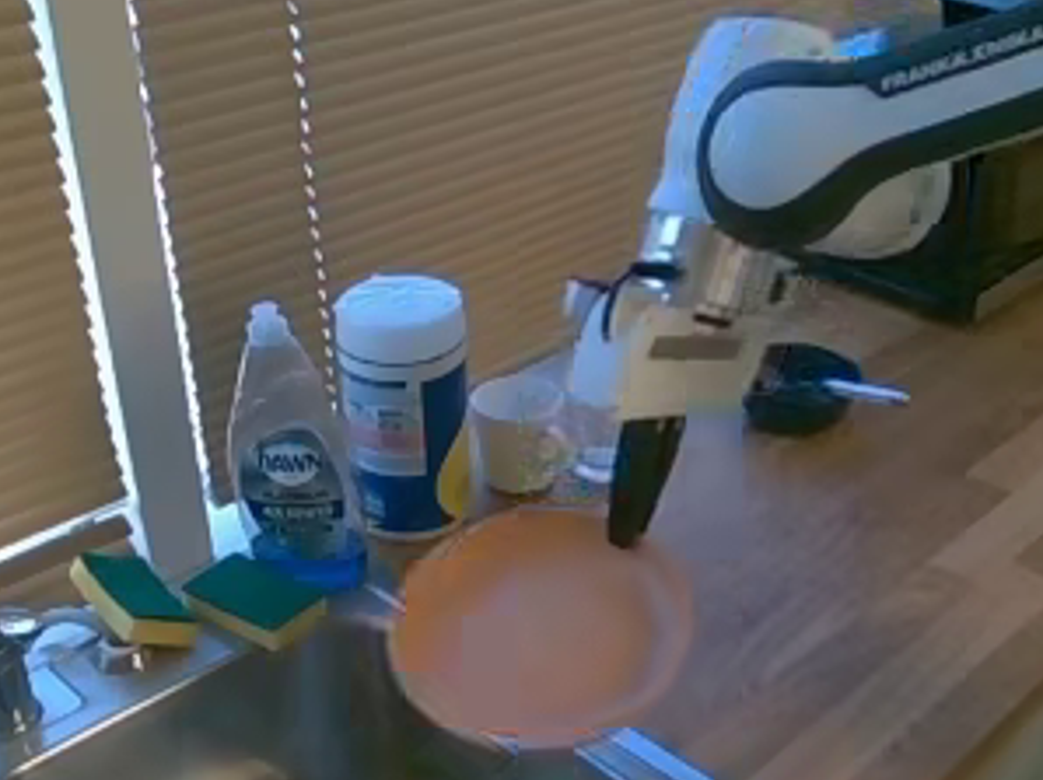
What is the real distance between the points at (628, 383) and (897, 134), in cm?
22.4
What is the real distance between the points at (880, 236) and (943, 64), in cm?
13.1
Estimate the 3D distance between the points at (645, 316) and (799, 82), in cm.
17.1
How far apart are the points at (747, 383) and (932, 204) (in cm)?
21.2
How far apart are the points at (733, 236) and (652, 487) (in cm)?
22.5
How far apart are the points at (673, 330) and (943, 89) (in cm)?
24.0
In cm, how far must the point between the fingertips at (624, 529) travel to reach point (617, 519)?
1.1
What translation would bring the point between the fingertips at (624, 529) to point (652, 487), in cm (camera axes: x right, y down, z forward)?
1.8, -2.9, -1.5
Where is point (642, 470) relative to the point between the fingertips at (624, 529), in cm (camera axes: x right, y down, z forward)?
0.9, -4.1, -2.9
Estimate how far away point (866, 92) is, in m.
0.72
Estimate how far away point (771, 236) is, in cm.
76.2
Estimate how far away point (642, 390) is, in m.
0.87
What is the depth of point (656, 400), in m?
0.89
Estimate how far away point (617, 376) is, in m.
0.85
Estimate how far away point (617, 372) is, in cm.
84.7
